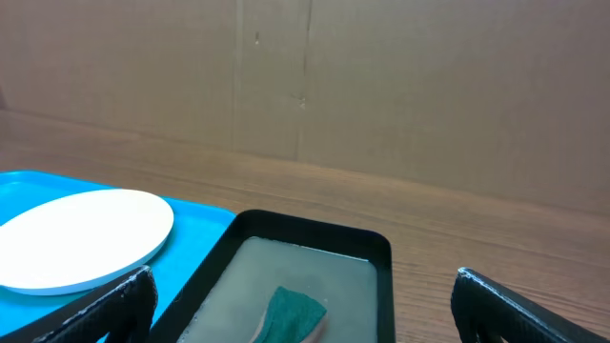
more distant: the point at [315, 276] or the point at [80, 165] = point at [80, 165]
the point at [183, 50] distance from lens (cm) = 63.1
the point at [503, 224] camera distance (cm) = 48.9
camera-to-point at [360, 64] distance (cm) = 55.7
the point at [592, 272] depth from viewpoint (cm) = 39.9
